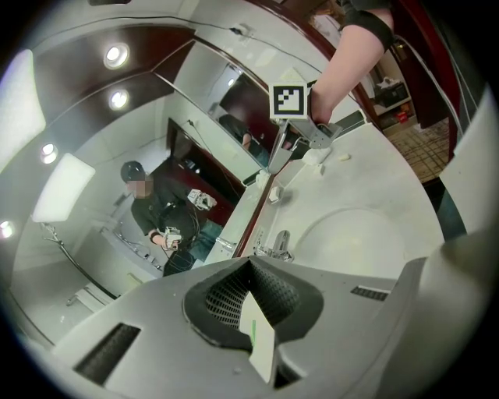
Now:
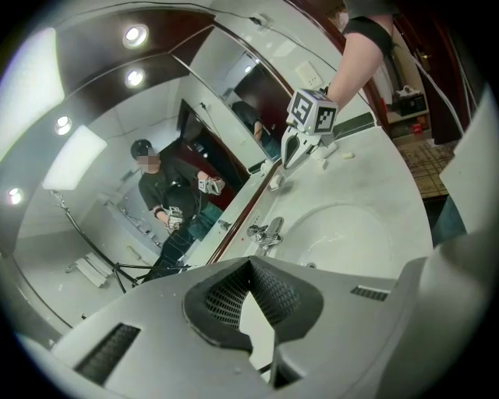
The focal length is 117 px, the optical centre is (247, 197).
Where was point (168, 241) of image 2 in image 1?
[169, 264]
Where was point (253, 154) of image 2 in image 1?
[247, 166]
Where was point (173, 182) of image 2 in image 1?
[168, 204]
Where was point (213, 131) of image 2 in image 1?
[203, 147]
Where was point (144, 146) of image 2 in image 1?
[134, 169]
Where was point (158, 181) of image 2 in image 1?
[152, 203]
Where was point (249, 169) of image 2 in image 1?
[243, 182]
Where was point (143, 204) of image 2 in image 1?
[139, 229]
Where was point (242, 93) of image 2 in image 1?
[228, 106]
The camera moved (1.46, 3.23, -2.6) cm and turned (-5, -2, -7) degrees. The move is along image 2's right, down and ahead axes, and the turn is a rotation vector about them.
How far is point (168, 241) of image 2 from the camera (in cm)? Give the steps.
Same point in image 1: (169, 264)
Lens distortion: too large to triangulate
Depth ≈ 189.1 cm
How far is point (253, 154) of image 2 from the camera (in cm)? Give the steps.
Same point in image 1: (247, 166)
Lens distortion: small
With the camera's turn undone = (247, 166) rotated by (5, 2, 7) degrees = (256, 155)
Disparity in x = 256 − 253 = 3 px, too small to triangulate
Depth ≈ 111.1 cm
